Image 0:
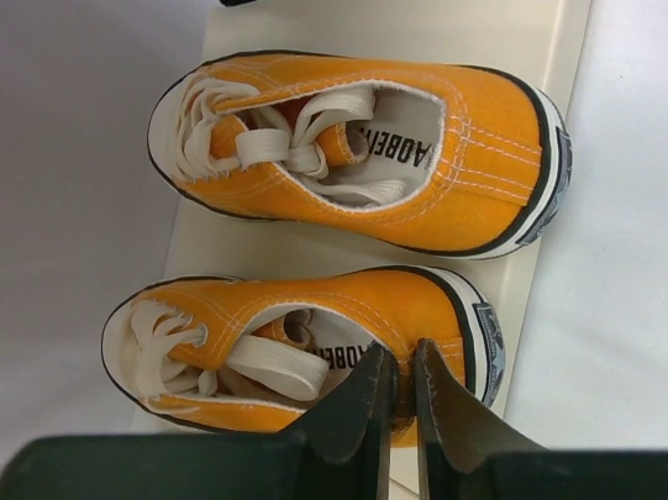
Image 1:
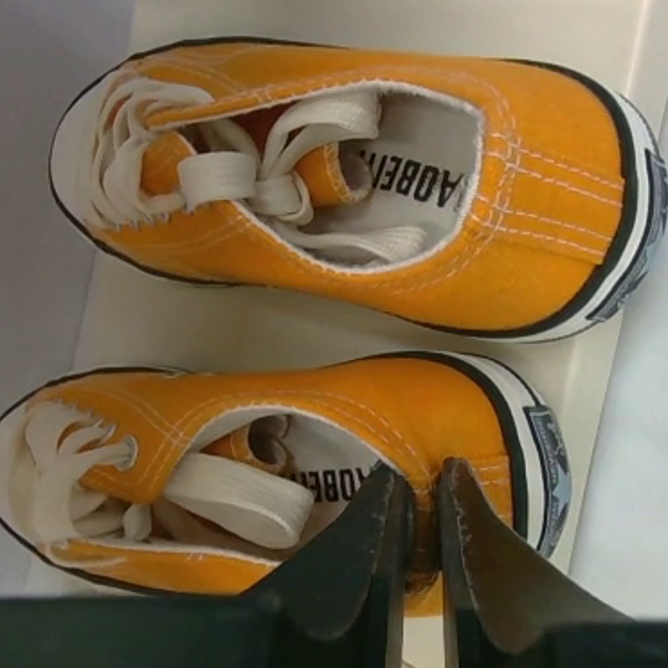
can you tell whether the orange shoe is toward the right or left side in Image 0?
right
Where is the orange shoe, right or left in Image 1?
right
